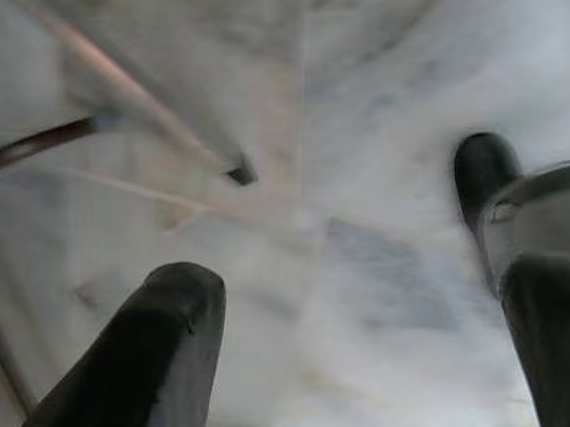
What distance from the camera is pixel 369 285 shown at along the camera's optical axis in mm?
640

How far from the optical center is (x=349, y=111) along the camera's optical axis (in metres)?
0.618

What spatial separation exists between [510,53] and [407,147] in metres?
0.141

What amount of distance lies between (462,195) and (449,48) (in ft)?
0.509

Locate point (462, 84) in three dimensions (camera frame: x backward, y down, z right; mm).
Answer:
(-582, -137, 188)

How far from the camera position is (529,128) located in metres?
0.570

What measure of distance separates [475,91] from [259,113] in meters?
0.239

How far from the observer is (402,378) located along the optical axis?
0.645m

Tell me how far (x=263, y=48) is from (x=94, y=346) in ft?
1.961

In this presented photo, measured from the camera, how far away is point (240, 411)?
0.713 meters

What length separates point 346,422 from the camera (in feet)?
2.211

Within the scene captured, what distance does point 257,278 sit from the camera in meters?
0.677

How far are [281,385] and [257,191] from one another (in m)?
0.247

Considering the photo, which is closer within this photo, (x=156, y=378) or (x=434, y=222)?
(x=156, y=378)

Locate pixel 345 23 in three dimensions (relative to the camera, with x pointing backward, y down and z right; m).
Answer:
(-0.606, -0.203, 0.066)

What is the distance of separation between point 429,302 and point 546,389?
0.559 m

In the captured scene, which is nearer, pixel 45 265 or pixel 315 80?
pixel 315 80

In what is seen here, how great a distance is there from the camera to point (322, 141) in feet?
2.070

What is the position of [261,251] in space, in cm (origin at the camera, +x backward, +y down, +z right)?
(-67.1, 4.6, -2.8)

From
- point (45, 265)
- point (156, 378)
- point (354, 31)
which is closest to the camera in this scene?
point (156, 378)

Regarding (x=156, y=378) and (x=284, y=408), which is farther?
(x=284, y=408)

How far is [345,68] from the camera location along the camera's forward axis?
61.3 cm

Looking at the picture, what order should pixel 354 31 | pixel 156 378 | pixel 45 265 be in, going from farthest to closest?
pixel 45 265 > pixel 354 31 > pixel 156 378
